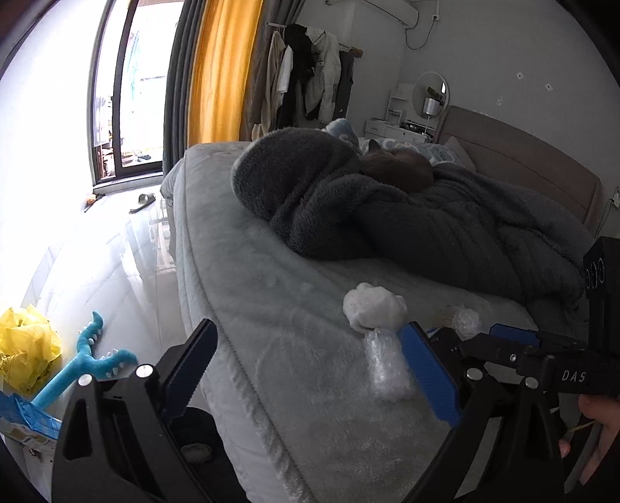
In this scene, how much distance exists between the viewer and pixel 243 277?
0.29 meters

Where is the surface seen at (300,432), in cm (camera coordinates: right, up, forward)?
(-0.5, -13.4, 14.6)

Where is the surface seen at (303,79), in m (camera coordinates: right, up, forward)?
(-0.030, 1.333, 1.428)

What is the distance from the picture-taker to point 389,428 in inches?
5.72

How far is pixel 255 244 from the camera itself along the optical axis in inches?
13.92

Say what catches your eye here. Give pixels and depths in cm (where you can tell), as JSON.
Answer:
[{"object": "blue packet", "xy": [23, 418]}, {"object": "blue toy", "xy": [85, 364]}, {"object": "yellow bag", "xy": [27, 348]}, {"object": "dark fleece blanket", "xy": [387, 217], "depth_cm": 30.3}, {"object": "black bin", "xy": [193, 437]}, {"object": "wad", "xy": [374, 308], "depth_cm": 22.0}]

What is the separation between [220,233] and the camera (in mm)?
367

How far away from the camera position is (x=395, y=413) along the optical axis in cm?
15.8

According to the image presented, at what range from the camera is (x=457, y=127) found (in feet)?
5.07

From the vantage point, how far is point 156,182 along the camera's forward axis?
5.355ft

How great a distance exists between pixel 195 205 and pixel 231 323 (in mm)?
330

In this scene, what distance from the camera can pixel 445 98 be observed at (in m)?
1.65

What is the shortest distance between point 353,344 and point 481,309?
9.94 inches

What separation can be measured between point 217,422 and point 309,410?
12.6 cm

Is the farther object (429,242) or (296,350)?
(429,242)

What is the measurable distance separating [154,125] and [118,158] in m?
0.43

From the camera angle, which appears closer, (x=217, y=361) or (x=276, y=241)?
(x=217, y=361)

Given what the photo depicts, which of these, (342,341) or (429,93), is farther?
(429,93)
